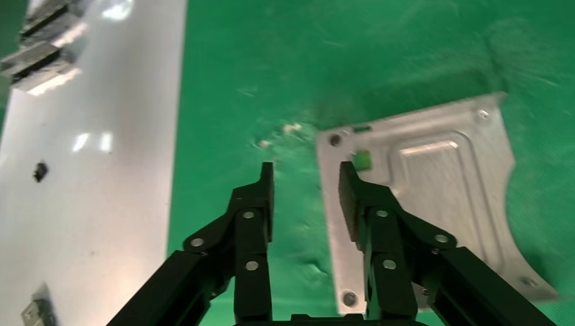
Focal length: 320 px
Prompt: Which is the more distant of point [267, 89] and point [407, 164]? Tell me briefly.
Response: Farther: point [267, 89]

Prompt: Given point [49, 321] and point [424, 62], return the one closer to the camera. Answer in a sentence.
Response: Point [424, 62] is nearer the lens.

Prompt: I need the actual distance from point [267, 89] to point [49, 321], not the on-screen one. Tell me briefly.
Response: Straight line: 42.1 cm.

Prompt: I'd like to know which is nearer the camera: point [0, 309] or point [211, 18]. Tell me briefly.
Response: Point [211, 18], by the look of it.

